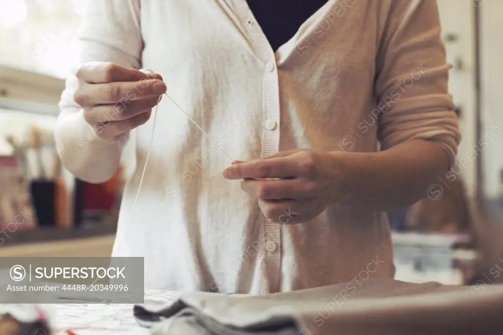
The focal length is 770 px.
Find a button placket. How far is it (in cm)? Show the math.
Pixel: (267, 134)
Opposite edges: (243, 1), (278, 291)
Span in pixels = sqrt((278 - 243)^2 + (291 - 1)^2) = 292 px
Actual span ≈ 38.0 cm
Depth = focal length * actual span / span in pixels = 770 * 38.0 / 292 = 100.2 cm
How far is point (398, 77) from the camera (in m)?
1.057
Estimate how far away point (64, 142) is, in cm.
102.0
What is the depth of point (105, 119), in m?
0.905
